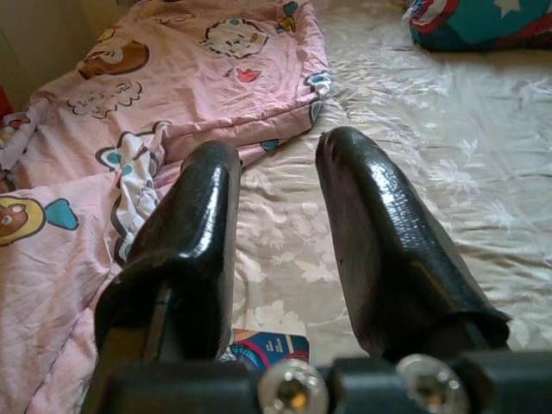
Comparing the surface at 134,209 with the surface at 361,338, the object at greater depth is the surface at 134,209.
The distance between the lens and the surface at 265,21 is 39.7 inches.
In camera coordinates, the surface at 181,96 has a depth of 29.4 inches.
